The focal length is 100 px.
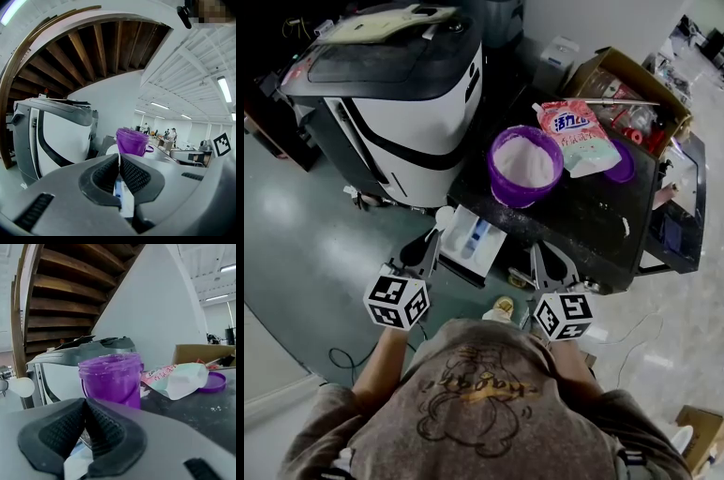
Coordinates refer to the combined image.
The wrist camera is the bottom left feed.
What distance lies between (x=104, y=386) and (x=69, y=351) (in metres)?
0.43

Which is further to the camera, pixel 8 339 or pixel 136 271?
pixel 8 339

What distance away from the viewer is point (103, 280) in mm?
1182

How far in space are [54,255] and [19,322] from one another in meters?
1.05

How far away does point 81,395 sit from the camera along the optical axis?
54.5cm

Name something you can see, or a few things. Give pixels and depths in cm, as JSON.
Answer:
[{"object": "tub", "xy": [110, 377], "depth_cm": 21.6}, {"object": "scoop", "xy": [21, 387], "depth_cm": 17.5}]

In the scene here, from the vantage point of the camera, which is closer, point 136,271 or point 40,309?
point 40,309

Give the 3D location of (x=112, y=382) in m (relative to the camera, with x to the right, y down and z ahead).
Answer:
(-0.011, 0.042, 0.220)

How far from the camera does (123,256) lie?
3.587 ft

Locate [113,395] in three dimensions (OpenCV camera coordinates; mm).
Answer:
(-7, 73, 230)

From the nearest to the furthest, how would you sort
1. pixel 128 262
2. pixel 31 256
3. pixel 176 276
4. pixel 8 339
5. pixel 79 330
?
pixel 31 256 < pixel 176 276 < pixel 128 262 < pixel 79 330 < pixel 8 339

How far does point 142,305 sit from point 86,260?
0.94 m

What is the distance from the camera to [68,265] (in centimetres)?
71.2

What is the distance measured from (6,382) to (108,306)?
1.78 m

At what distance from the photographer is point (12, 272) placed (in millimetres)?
665

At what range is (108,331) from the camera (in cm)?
176.1

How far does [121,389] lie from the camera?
231 millimetres

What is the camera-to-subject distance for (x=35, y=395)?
0.66m
